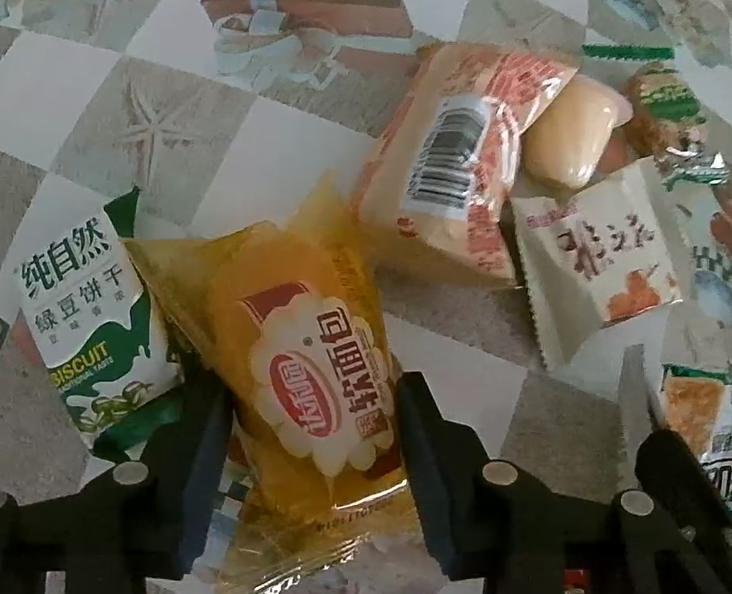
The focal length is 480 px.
please estimate depth for the spot at x=604, y=247
Roughly is fine. Don't use digits.

Sixteen centimetres.

Given the spot at x=106, y=175 and the spot at x=326, y=220, return the one closer to the camera.

The spot at x=326, y=220.

Where along the depth axis is the spot at x=67, y=492, counting from the camera? Roughly is fine. Don't use digits.

Thirteen centimetres.

How far off is the spot at x=101, y=590 from whoever took this picture? Roughly is fine. Don't use digits.

Five centimetres.

Check whether the distance from the camera to the spot at x=501, y=101 is below 6 centimetres. (yes/no)

No.

